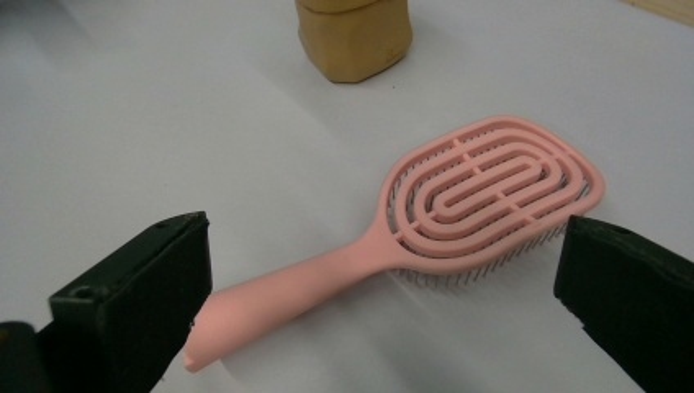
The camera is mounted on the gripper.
### Which of the hairbrush @ column 459, row 213 and the spot at pixel column 554, row 103 is the camera farther from?
the spot at pixel column 554, row 103

### Depth reading at the spot at pixel column 657, row 316?
about 6.6 centimetres

### How far away from the viewer does the spot at pixel column 590, row 189 sit?
about 17.4 centimetres

### Can you tell how far the spot at pixel column 640, row 81 is from the camera?
about 24.4 centimetres

### What is the depth value of the spot at pixel column 434, row 94?
about 25.5 centimetres

### Depth reading at the spot at pixel column 392, row 94?
about 25.8 centimetres

### Find the depth of the spot at pixel column 529, row 143.
about 19.2 centimetres

### Give me the direct distance from the hairbrush @ column 459, row 213 to the spot at pixel column 657, row 316.
about 10.7 centimetres

